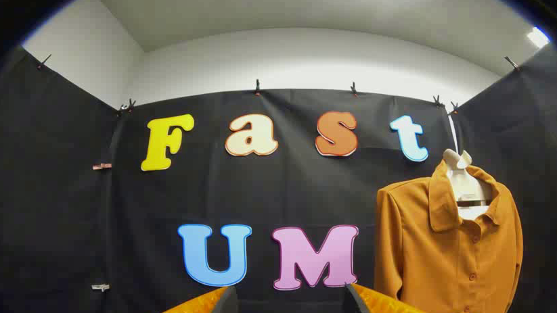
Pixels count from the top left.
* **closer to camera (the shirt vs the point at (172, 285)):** shirt
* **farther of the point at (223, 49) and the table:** Not in frame
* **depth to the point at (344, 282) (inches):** 29
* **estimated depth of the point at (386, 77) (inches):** 48
